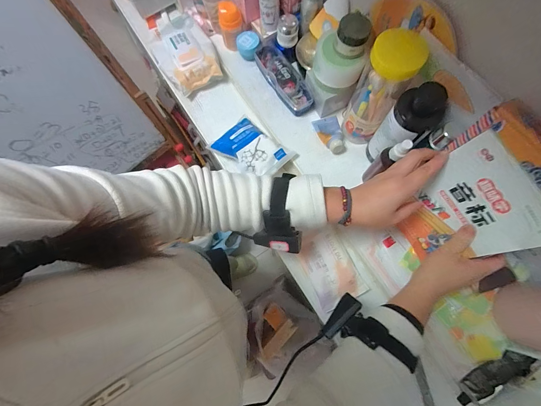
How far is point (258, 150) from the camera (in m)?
0.514
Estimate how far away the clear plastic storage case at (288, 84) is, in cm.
56.1
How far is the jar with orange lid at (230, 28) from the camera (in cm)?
56.6
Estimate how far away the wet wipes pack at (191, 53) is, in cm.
59.4
